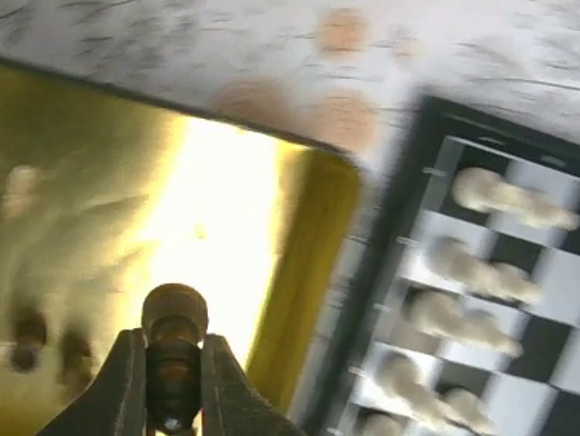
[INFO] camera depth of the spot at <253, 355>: 0.306 metres.
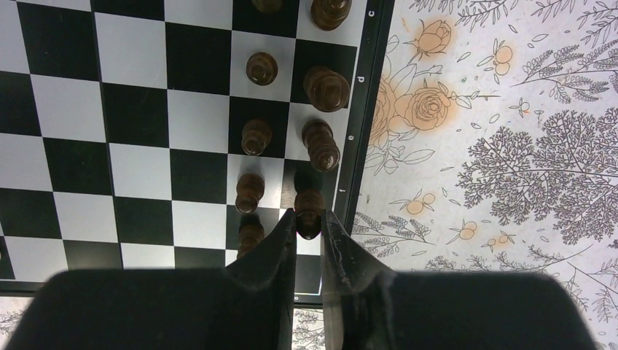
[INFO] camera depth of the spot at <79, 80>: 0.155 metres.
